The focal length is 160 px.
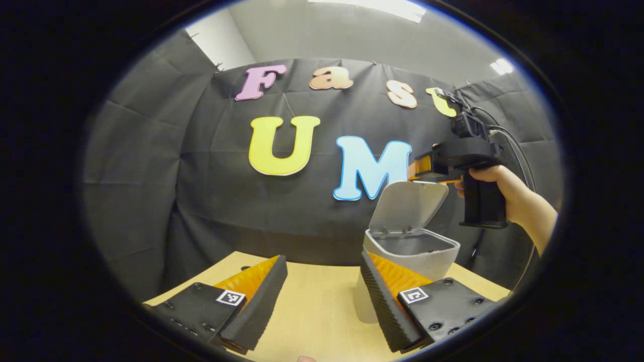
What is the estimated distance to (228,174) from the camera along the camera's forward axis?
0.71 m

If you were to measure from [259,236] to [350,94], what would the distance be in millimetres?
942

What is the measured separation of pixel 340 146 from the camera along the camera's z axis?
70.0 cm

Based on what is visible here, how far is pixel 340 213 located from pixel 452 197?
0.65 meters

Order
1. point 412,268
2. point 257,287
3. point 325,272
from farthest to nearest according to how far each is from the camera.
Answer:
1. point 325,272
2. point 412,268
3. point 257,287

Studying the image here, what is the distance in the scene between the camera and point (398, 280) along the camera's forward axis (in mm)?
83

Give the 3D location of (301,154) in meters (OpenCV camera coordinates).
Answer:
(-0.091, -0.163, 0.706)

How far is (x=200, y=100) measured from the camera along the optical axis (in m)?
0.74

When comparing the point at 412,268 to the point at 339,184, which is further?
the point at 339,184

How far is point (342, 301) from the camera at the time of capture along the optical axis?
40.6cm

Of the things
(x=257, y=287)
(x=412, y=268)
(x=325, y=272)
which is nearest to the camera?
(x=257, y=287)

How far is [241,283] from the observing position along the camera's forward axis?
0.08 meters

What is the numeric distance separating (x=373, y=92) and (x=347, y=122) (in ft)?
0.93

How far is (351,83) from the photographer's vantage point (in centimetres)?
74.0

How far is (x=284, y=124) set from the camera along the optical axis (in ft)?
2.40

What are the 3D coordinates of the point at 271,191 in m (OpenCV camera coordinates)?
(-0.223, 0.030, 0.702)

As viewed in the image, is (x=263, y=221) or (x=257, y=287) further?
(x=263, y=221)

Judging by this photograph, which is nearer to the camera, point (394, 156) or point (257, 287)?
point (257, 287)

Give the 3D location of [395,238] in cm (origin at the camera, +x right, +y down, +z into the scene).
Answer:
(22.6, 18.3, 43.2)

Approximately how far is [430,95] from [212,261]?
1.84m

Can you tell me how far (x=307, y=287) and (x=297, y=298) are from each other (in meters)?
0.09

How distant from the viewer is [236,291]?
2.72 inches

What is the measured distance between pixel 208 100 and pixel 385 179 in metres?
1.23
